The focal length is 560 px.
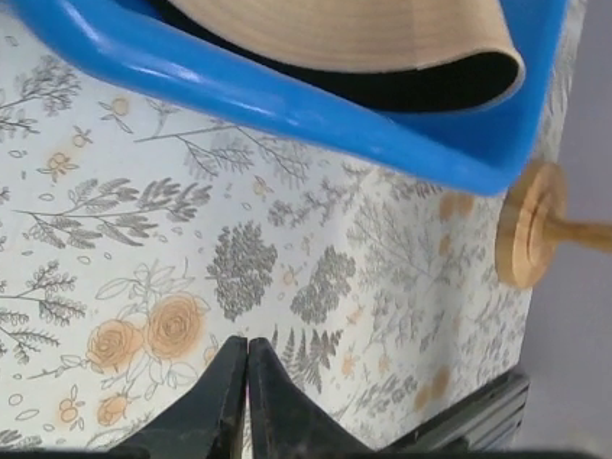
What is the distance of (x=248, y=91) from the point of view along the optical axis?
0.169 m

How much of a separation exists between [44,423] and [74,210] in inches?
4.31

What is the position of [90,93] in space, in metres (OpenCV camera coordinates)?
(-0.101, -0.064, 0.262)

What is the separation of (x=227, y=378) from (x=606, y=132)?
2.615 feet

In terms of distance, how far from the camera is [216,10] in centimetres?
27.6

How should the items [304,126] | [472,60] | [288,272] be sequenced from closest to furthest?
[304,126]
[472,60]
[288,272]

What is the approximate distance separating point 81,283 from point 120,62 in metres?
0.165

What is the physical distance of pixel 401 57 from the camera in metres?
0.285

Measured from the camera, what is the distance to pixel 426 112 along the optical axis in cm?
34.1

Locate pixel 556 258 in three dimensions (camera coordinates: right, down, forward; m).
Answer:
(0.355, 0.043, 0.829)

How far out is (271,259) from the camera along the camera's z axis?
1.238ft

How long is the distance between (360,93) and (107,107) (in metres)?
0.133

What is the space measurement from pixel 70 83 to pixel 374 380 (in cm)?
36.8

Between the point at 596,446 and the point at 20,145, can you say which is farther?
the point at 596,446

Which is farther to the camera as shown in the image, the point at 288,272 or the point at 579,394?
the point at 579,394

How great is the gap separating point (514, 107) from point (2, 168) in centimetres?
27.1

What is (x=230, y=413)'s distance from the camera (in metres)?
0.092

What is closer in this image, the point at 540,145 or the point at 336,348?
the point at 336,348

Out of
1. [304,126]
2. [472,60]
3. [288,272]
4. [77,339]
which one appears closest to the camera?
[304,126]

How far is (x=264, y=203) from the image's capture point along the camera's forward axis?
362mm

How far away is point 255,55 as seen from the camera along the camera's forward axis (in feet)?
0.970

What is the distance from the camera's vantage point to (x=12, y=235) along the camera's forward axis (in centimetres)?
24.3

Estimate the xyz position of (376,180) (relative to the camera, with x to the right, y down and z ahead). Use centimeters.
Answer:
(5.5, -3.8, 45.5)
